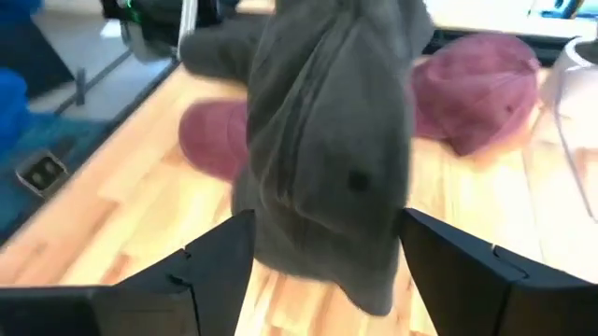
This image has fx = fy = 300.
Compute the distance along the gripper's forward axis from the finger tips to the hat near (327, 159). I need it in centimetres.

Around 1.5 centimetres to go.

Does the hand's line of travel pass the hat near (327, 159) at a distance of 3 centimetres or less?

yep

